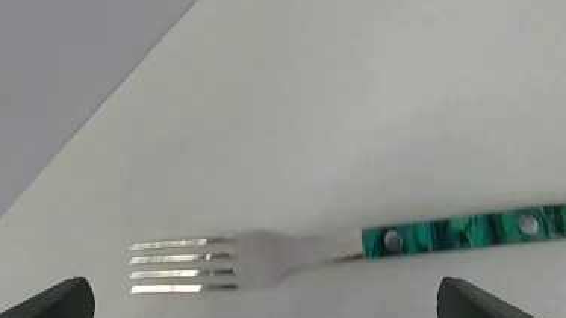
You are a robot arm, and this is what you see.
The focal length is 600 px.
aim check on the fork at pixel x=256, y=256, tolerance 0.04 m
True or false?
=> False.
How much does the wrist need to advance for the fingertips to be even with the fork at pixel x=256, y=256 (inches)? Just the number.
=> 2.6
